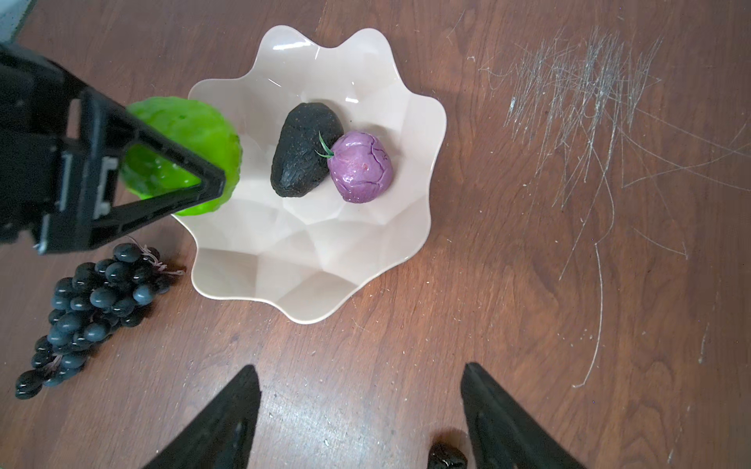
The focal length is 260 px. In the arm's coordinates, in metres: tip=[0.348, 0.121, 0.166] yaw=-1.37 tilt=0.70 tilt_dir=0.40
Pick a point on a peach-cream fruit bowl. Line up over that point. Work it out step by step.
Peach-cream fruit bowl: at (325, 264)
Going straight down, the gripper lands at: (388, 324)
Offset right in the image ≈ -0.054 m
Offset up in the image ≈ 0.052 m
Image right, in the arm's axes = (cos(yaw), sin(yaw)) = (cos(-1.37), sin(-1.37)) = (0.199, -0.980)
Image up, in the arm's axes = (-sin(yaw), cos(yaw)) = (0.980, 0.199)
Move = offset right * image right + offset up * image up = -0.054 * (0.199, -0.980) + 0.052 * (0.980, 0.199) = (0.040, 0.063) m
New position = tip + move = (0.348, 0.121) + (0.040, 0.063) = (0.388, 0.184) m
Distance to move = sqrt(0.040^2 + 0.063^2) = 0.075 m
Lined up already (within 0.02 m)? 0.075 >= 0.02, so no
